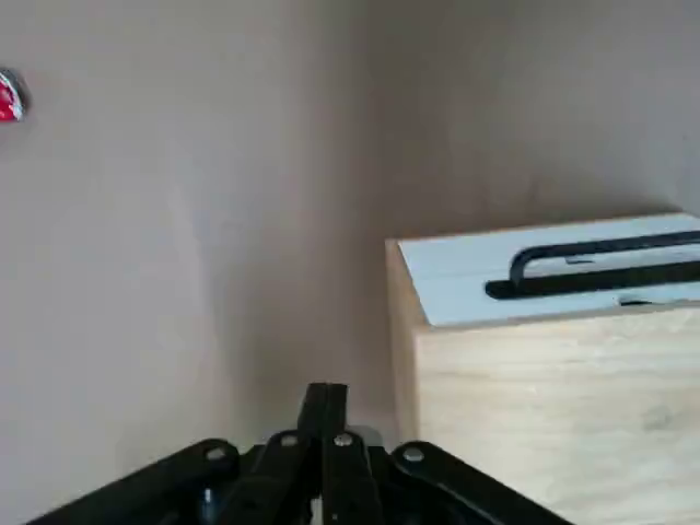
> Where along the depth axis is the cabinet at pixel (x=559, y=405), counting from the camera?
32 centimeters
> How far does the spot at pixel (x=408, y=150) lie from the point of view of this shot?
45 centimeters
> Seen from the camera, which is farther off, the spot at pixel (x=455, y=280) or the spot at pixel (x=156, y=368)?
the spot at pixel (x=156, y=368)
> Tell me the distance from the viewpoint to the spot at pixel (x=183, y=209).
47 centimeters
